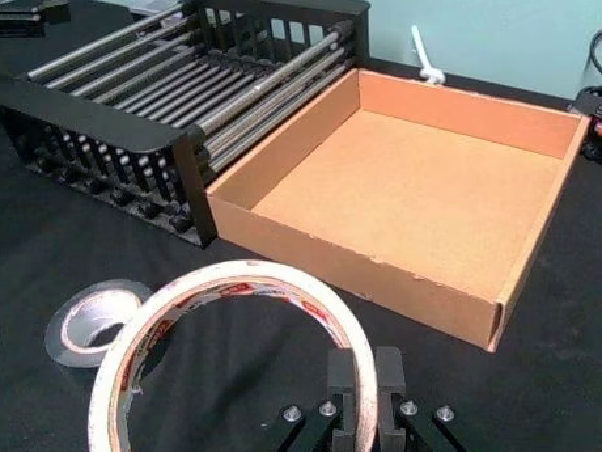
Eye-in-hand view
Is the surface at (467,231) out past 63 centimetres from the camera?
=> No
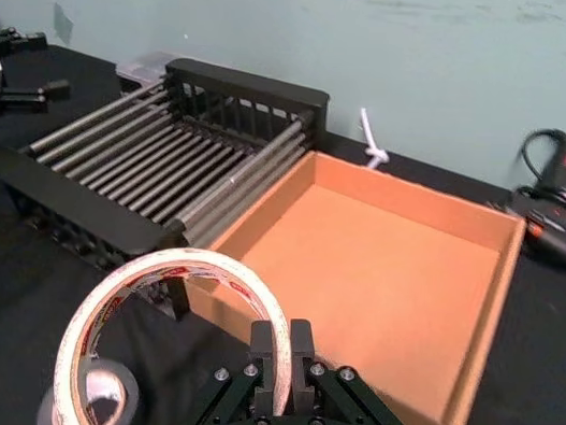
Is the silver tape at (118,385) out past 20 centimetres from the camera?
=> Yes
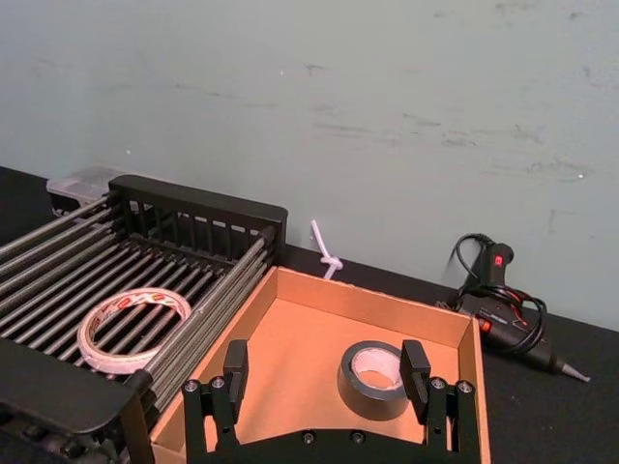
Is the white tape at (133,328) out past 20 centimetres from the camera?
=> Yes
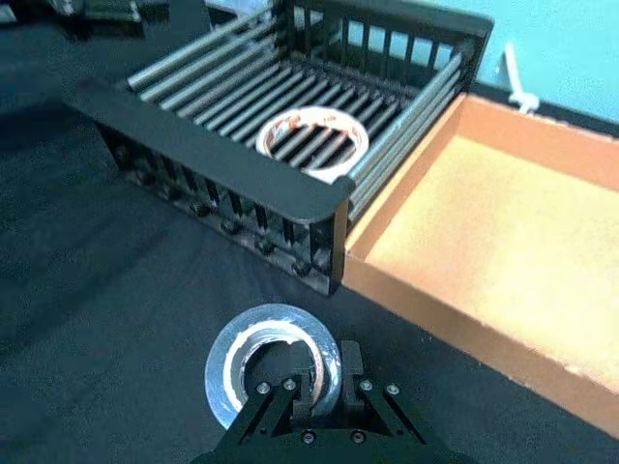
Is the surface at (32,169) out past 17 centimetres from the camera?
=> Yes
